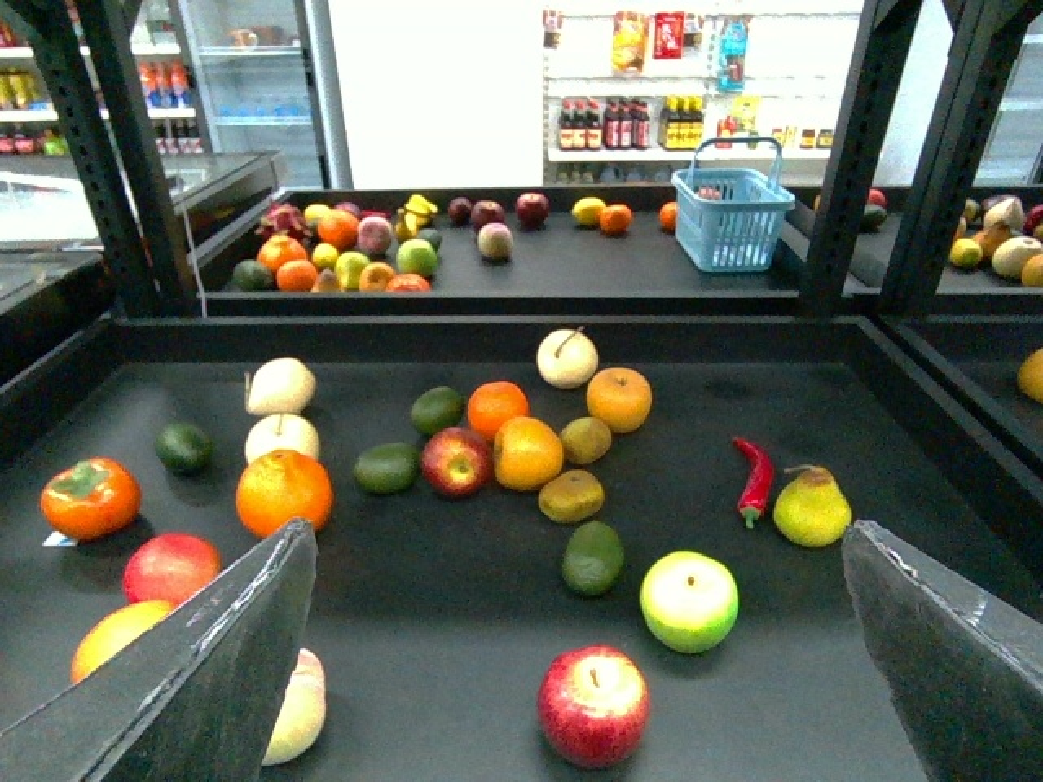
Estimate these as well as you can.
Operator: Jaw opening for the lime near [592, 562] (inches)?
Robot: ~2.2 in.
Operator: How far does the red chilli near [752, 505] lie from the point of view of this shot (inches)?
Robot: ~27.5 in.
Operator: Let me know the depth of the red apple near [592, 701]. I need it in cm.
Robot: ~45.7 cm.
